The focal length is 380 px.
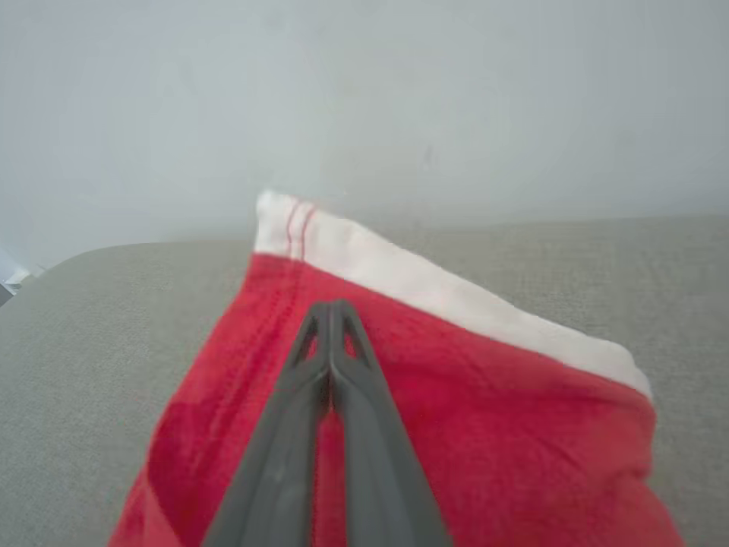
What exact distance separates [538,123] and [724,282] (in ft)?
0.620

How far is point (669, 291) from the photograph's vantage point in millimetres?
202

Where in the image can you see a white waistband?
(435, 286)

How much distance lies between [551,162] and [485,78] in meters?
0.099

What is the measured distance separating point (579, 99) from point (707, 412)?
0.834 ft

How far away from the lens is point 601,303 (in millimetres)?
199

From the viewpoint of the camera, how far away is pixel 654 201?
13.65 inches

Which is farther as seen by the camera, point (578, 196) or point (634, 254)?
point (578, 196)

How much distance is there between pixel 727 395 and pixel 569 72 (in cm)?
25.1

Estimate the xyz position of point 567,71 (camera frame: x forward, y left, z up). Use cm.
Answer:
(29.5, -15.9, 15.8)

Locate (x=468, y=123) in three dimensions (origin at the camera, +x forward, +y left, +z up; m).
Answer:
(0.343, -0.094, 0.136)

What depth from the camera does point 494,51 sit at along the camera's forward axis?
298mm

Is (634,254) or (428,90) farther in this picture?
(428,90)

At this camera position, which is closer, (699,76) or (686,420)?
(686,420)

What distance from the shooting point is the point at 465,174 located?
37.7 centimetres

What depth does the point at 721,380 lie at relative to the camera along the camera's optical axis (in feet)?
0.525

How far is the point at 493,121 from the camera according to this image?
336mm

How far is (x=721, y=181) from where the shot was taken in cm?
32.0
